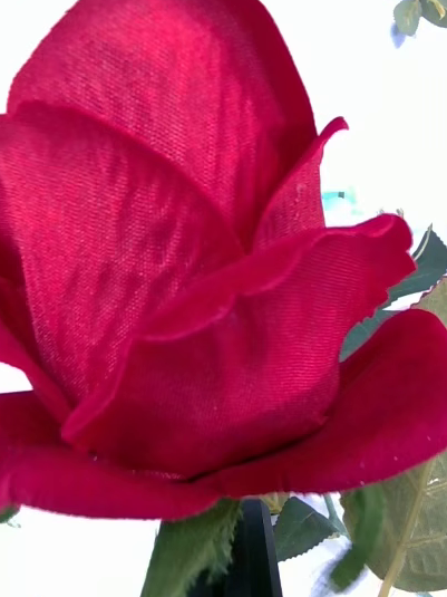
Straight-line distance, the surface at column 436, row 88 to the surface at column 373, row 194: 12.7 cm.
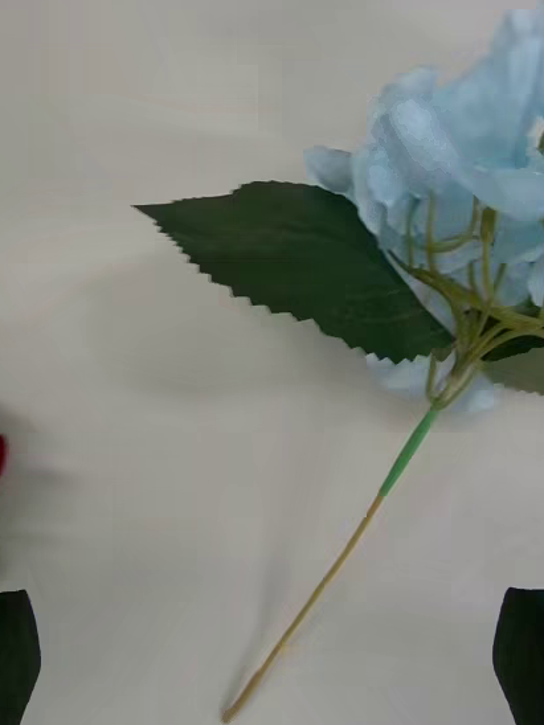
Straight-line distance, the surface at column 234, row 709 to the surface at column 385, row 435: 15.9 cm.
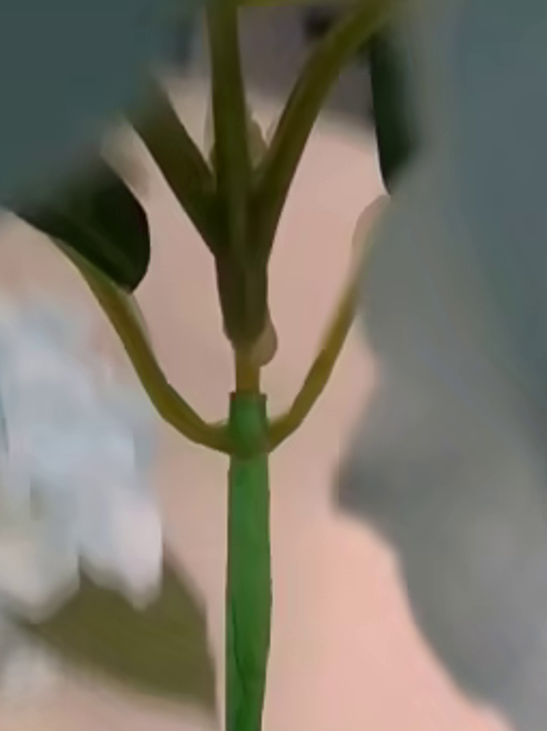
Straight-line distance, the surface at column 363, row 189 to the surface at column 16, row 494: 28.9 cm.
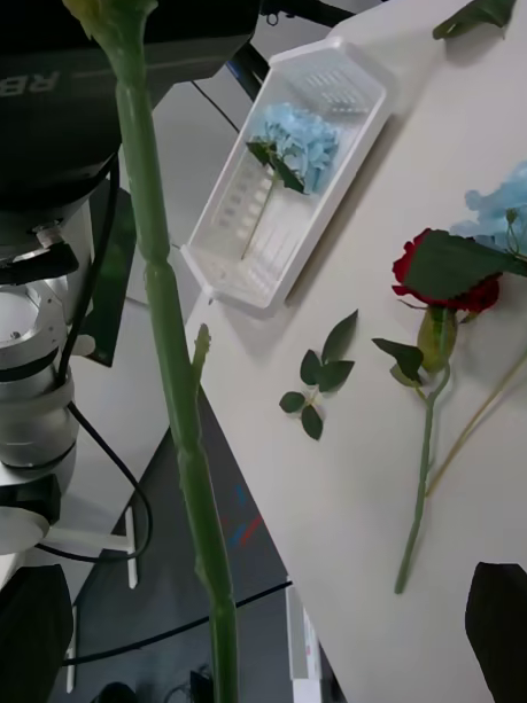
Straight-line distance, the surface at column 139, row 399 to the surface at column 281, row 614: 157.2 cm.
